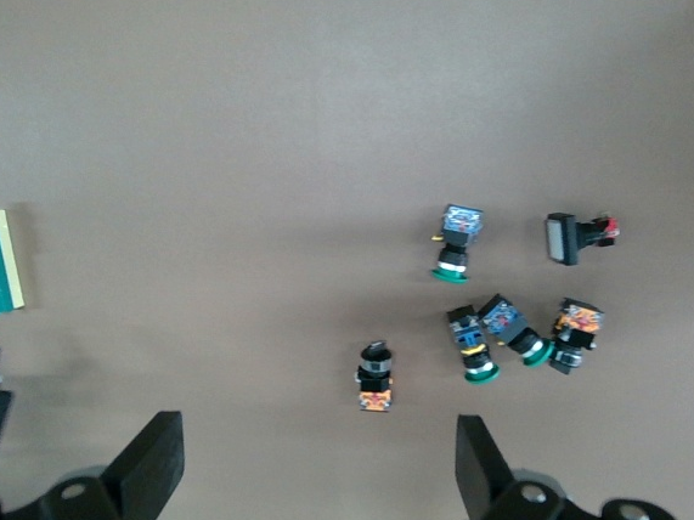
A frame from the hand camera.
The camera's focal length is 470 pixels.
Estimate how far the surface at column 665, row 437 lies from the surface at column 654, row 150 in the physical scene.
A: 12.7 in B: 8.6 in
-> A: 12.7 in
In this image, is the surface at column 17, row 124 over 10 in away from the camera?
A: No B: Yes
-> B: Yes
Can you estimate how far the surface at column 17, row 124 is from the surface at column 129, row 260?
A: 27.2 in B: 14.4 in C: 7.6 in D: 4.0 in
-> C: 7.6 in
